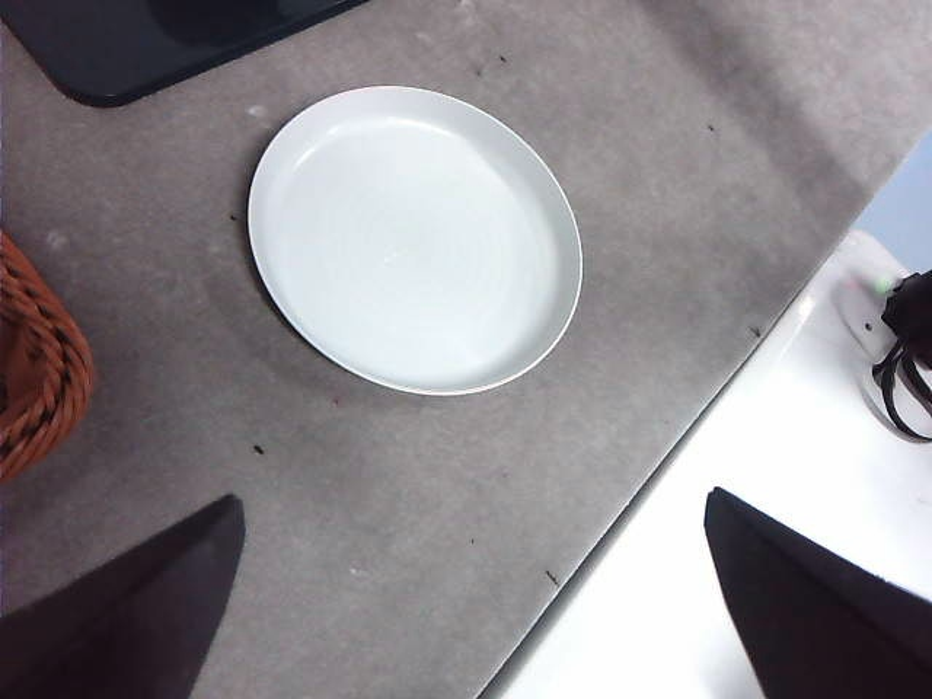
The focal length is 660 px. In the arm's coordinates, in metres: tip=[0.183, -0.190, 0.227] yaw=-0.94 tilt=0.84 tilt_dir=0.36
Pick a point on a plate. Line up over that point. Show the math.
Plate: pixel (415, 242)
Where the gripper would land: (351, 601)
Gap right in the image ~ 0.019 m
Gap up in the image ~ 0.188 m
Image right, in the arm's axes = (cos(yaw), sin(yaw)) = (cos(-0.94), sin(-0.94)) = (0.590, -0.808)
Image up, in the arm's axes = (-sin(yaw), cos(yaw)) = (0.808, 0.590)
Move = gap right * image right + gap up * image up = 0.019 * (0.590, -0.808) + 0.188 * (0.808, 0.590) = (0.163, 0.096) m
Target = tip + move = (0.183, -0.190) + (0.163, 0.096) = (0.346, -0.094) m
Length of the move = sqrt(0.163**2 + 0.096**2) = 0.189 m
Lined up to begin with (within 0.02 m)? 0.189 >= 0.02, so no
